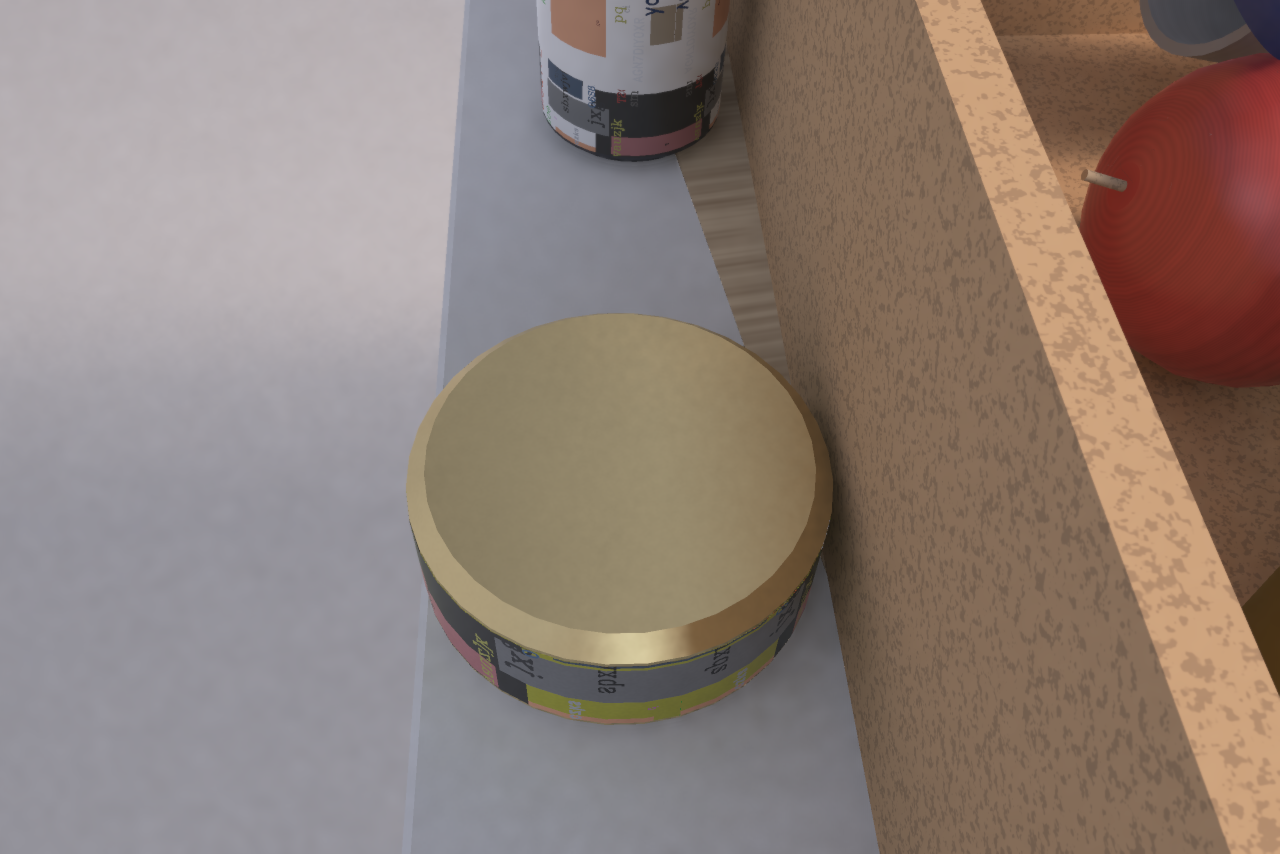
[INFO] farther from camera (the can at 619,515 vs the point at 82,651): The point at 82,651
[INFO] the point at 816,404 depth value: 26 cm
[INFO] the point at 1094,67 distance to camera: 36 cm
[INFO] the point at 618,514 range from camera: 22 cm
[INFO] the point at 1194,329 camera distance: 25 cm
[INFO] the point at 1269,428 distance from viewpoint: 28 cm
[INFO] camera depth of the point at 205,51: 136 cm
